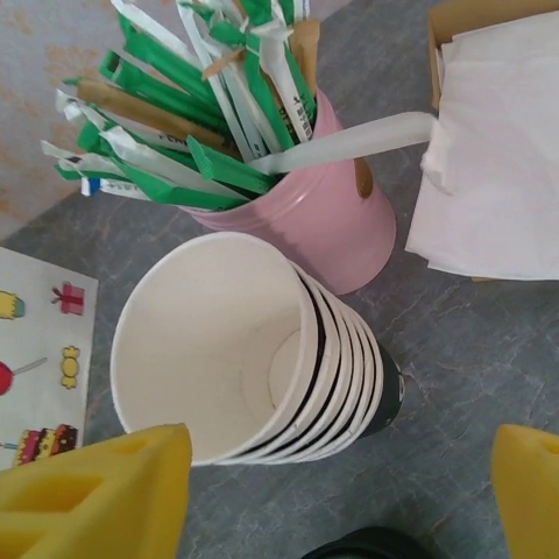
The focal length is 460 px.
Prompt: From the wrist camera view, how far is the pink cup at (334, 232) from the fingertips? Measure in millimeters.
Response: About 208 mm from the pink cup at (334, 232).

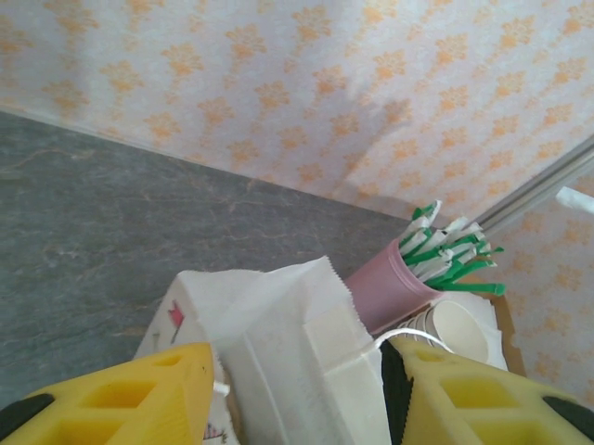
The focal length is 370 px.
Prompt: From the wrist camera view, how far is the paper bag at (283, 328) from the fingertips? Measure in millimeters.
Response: About 237 mm from the paper bag at (283, 328).

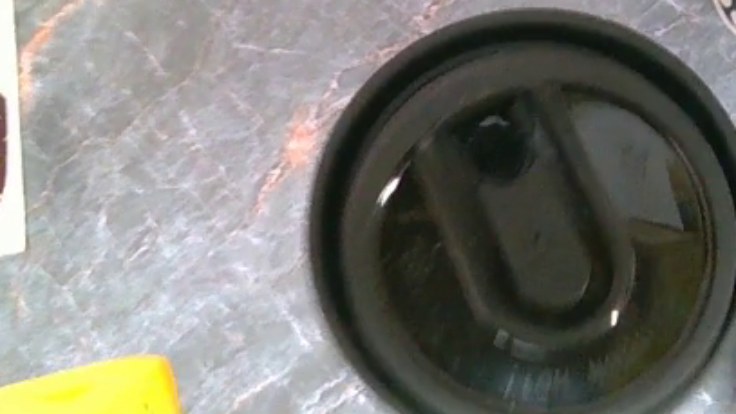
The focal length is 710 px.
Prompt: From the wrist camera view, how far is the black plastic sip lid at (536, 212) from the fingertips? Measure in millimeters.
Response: About 42 mm from the black plastic sip lid at (536, 212).

